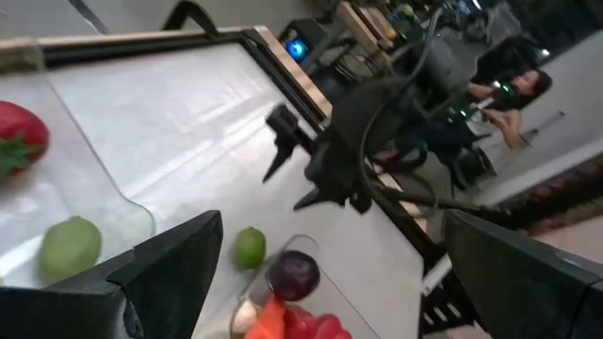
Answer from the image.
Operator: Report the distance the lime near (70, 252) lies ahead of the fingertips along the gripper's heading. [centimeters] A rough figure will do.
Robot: That'd be 13 cm.
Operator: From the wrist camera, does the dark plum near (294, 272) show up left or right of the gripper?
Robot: Confirmed: left.
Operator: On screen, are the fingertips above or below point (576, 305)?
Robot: The fingertips appear above point (576, 305) in the image.
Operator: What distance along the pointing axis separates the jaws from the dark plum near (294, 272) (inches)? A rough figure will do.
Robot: Estimated 8 in.
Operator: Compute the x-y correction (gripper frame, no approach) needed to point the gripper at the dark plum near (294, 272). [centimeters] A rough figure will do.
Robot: To center the dark plum near (294, 272) on the tool axis, the gripper moves 2 cm left and 17 cm down.
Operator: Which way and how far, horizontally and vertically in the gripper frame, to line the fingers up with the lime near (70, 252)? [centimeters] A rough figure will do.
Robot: The in-plane displacement from the gripper axis to the lime near (70, 252) amounts to 22 cm left and 10 cm down.
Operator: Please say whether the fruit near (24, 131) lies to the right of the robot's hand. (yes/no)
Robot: no
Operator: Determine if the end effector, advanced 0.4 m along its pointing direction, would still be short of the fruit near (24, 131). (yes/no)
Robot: no
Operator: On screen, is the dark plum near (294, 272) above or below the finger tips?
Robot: The dark plum near (294, 272) appears below the finger tips in the photo.
